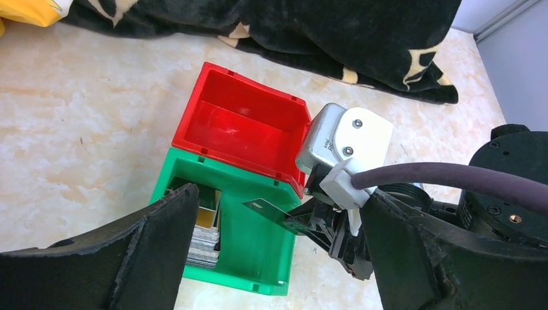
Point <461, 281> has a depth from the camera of 6.7 cm.
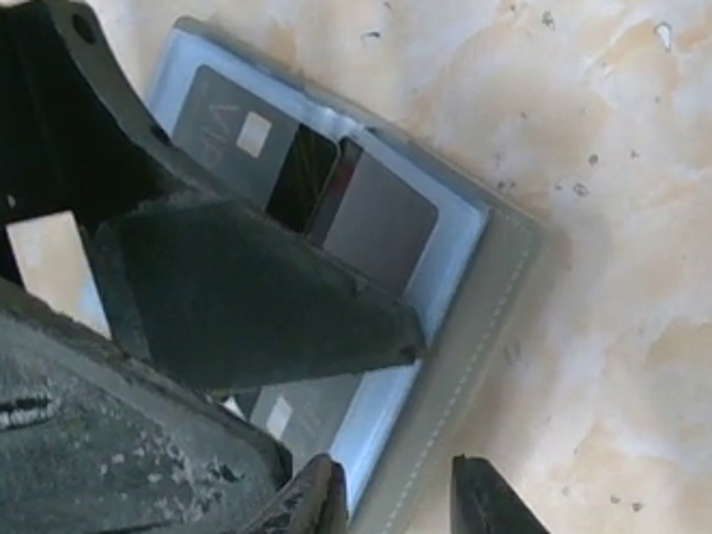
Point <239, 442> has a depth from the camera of 12.9 cm.
